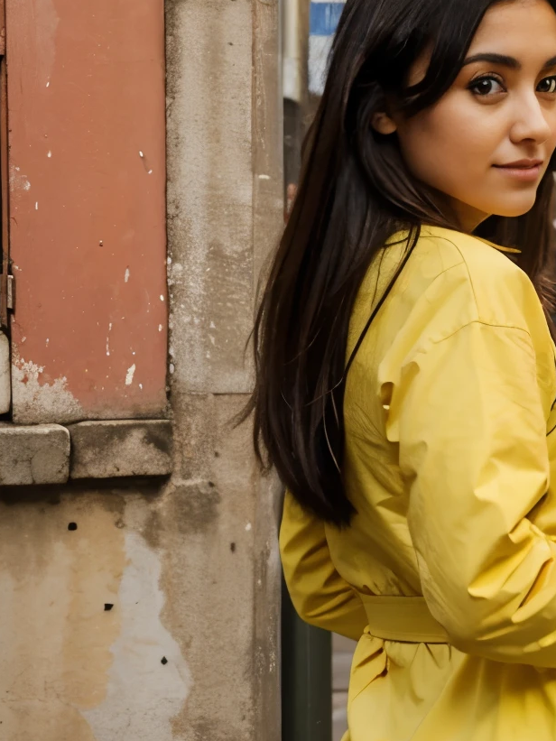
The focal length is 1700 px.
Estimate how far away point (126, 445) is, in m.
3.170
